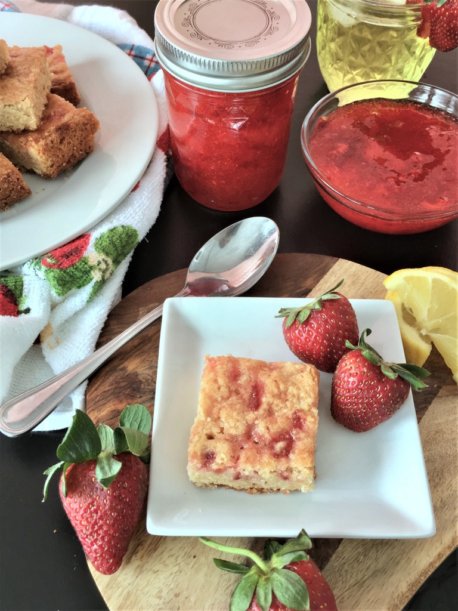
Input: Give the true size of the fresh strawberry at pixel 104,483 along its longest axis. In millimetres, please.
Output: Around 73 millimetres long.
Input: Quick check: width of the fresh strawberry at pixel 104,483? In millimetres, please.
Output: 44 millimetres
Input: Estimate the white square plate at pixel 344,456's real width, not how big it looks in the image. In millimetres, please.
Output: The white square plate at pixel 344,456: about 126 millimetres.
Input: Width across the blondie square at pixel 254,426, please. In millimetres, please.
Output: Approximately 56 millimetres.
